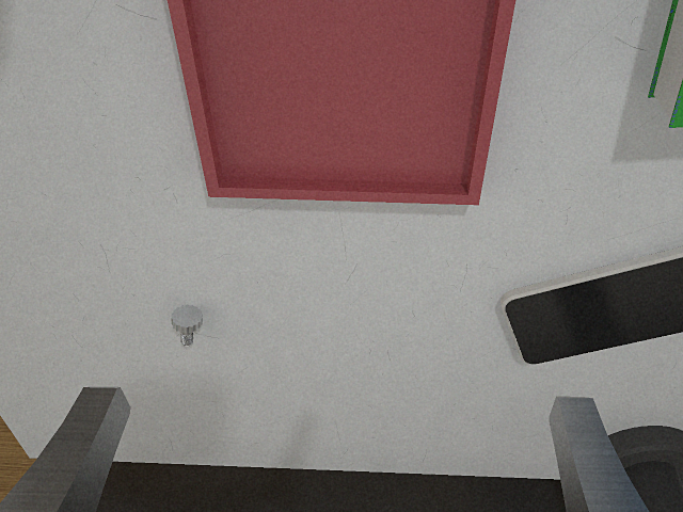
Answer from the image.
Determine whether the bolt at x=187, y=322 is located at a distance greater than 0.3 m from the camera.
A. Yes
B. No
A

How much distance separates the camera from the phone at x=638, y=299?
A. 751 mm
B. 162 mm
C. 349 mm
C

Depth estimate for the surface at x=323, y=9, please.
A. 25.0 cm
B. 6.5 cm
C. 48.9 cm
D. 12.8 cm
A

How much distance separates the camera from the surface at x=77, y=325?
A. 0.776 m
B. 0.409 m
B

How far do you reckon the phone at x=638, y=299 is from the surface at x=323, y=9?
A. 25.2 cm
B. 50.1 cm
A

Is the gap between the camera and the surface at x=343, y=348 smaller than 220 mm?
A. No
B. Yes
A

